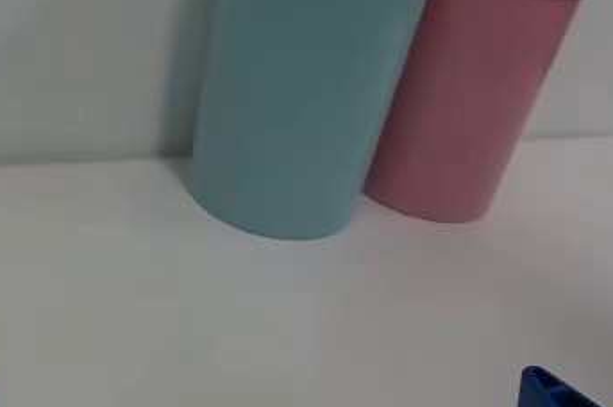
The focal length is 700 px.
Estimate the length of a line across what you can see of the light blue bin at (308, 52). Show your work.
True span ~ 14.3 cm
Opposite edges: (210, 51), (386, 109)
Apparent span = sqrt((386 - 210)**2 + (109 - 51)**2) = 185 px
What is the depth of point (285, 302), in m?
0.493
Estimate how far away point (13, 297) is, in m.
0.443
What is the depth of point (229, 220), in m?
0.569
